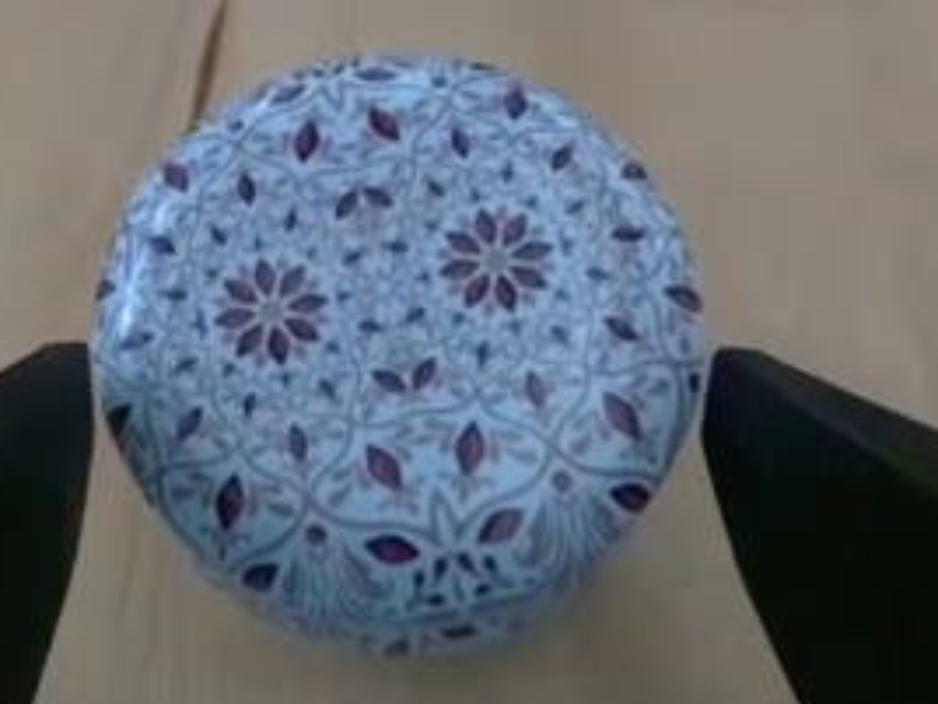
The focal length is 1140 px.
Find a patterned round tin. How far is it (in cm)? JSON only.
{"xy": [407, 352], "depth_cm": 9.8}
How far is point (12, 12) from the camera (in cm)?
18.3
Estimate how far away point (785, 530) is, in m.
0.092
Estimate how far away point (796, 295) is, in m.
0.150
